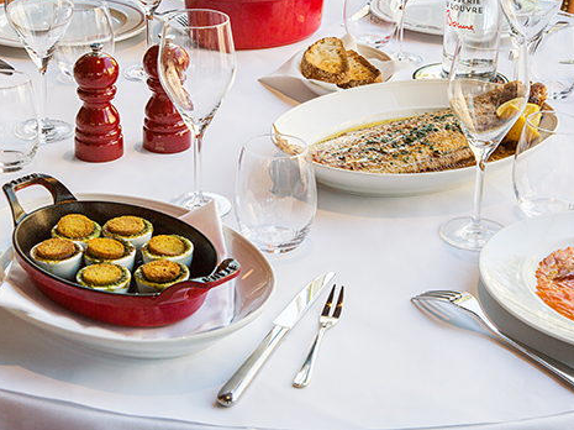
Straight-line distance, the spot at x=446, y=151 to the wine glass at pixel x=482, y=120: 6.9 inches.
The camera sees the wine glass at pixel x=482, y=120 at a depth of 44.2 inches.
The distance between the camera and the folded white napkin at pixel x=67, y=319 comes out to 38.7 inches.
